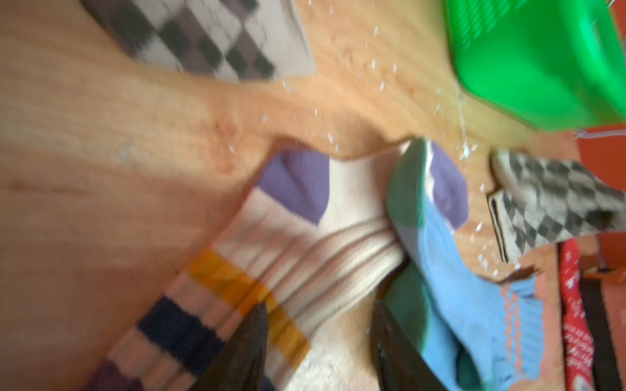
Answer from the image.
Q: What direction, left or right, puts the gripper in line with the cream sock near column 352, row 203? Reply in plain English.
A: I'd say right.
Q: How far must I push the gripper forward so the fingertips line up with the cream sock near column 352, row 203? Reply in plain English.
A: Roughly 5 cm ahead of the tips.
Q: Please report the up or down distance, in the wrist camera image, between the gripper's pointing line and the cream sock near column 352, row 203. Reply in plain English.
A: I'd say 2 cm up.
